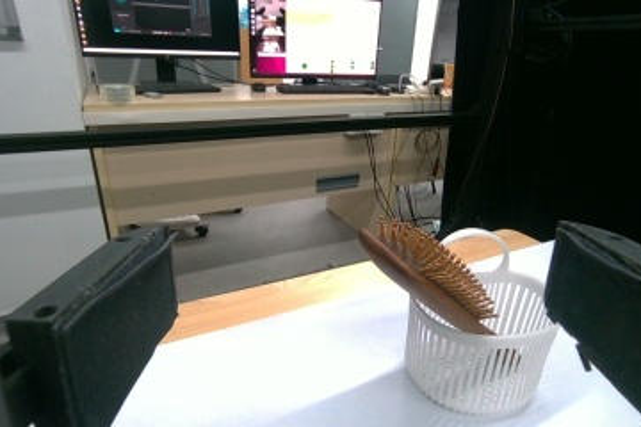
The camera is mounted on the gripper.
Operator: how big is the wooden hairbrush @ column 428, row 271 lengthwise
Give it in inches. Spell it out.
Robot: Four inches.
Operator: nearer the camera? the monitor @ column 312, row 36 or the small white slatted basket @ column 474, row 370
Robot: The small white slatted basket.
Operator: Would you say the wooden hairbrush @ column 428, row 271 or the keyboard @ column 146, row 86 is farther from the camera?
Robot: The keyboard.
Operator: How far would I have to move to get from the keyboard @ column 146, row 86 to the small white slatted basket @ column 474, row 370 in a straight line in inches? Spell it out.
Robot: Sixty-one inches.
